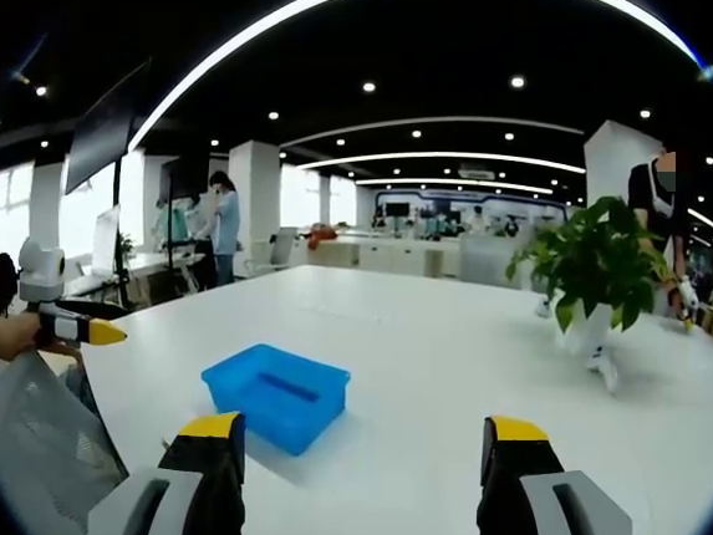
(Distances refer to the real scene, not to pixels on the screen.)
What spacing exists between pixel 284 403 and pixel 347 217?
17.977ft

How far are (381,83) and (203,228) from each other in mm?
2460

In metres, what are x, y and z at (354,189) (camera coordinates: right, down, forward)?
(-0.059, -1.721, 5.639)

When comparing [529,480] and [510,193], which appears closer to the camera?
[529,480]

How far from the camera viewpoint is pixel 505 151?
12.514ft

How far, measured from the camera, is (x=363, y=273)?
121.3cm

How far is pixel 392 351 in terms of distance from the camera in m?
0.47

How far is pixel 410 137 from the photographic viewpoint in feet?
13.69

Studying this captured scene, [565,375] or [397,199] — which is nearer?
[565,375]

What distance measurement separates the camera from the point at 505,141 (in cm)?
352.6

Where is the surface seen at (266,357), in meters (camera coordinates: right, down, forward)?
(-0.137, 0.135, 0.367)

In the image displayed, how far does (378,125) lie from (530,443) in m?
4.16

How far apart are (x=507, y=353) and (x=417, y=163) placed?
5381mm

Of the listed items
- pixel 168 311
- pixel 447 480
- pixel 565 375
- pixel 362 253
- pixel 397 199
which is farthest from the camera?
pixel 397 199

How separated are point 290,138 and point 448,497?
4.70 meters

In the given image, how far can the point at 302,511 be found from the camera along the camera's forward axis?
151 millimetres

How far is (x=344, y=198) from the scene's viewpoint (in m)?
5.57

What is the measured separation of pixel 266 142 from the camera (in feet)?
12.45

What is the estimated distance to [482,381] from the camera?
0.36m

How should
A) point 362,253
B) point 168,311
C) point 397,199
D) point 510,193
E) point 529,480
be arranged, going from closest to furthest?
point 529,480, point 168,311, point 362,253, point 510,193, point 397,199

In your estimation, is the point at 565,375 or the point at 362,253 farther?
the point at 362,253

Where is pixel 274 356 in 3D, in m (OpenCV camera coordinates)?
(-0.122, 0.129, 0.359)

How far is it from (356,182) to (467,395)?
5608mm
